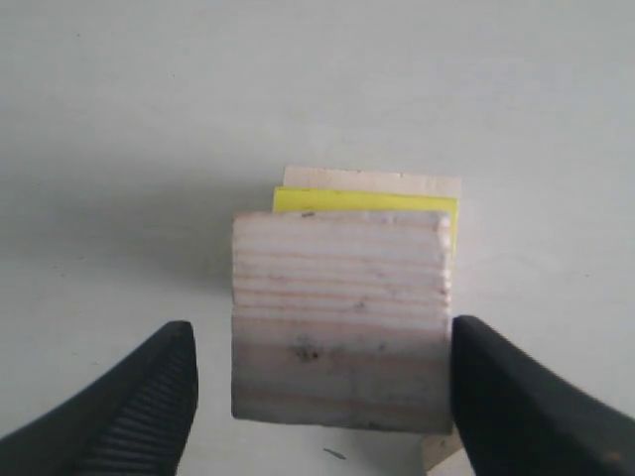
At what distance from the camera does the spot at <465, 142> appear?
288mm
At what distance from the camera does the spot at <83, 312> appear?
328mm
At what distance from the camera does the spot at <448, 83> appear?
290mm
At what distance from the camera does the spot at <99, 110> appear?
329mm
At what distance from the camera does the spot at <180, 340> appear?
106mm
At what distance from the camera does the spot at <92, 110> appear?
330mm
